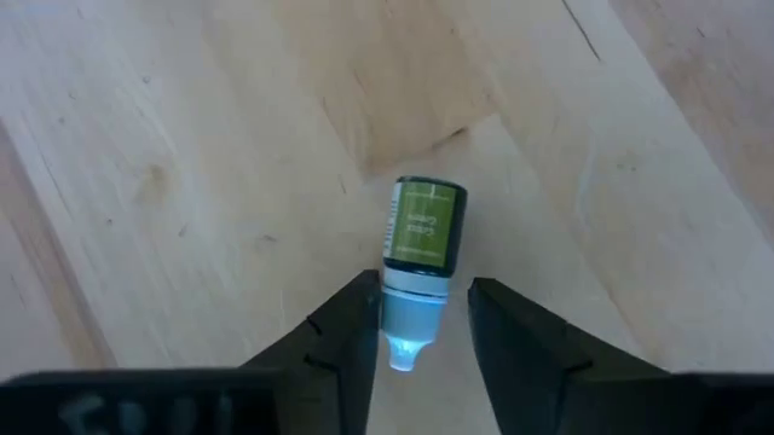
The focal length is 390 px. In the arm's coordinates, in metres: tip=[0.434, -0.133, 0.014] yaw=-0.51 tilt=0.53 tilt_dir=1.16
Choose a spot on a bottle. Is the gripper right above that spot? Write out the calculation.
Bottle: pixel (423, 235)
Going straight down, the gripper lands at: (426, 289)
Gap right in the picture ≈ -0.001 m
Gap up in the picture ≈ 0.013 m
Picture right, in the arm's axes = (cos(yaw), sin(yaw)) = (cos(-0.51), sin(-0.51)) = (0.873, -0.488)
Picture up, in the arm's axes = (-sin(yaw), cos(yaw)) = (0.488, 0.873)
Move = gap right × picture right + gap up × picture up = -0.001 × (0.873, -0.488) + 0.013 × (0.488, 0.873) = (0.005, 0.012) m
Target = tip + move = (0.434, -0.133) + (0.005, 0.012) = (0.439, -0.121) m
Distance to move = √(0.005² + 0.012²) = 0.013 m
Lined up (within 0.02 m)? 0.013 < 0.02, so yes
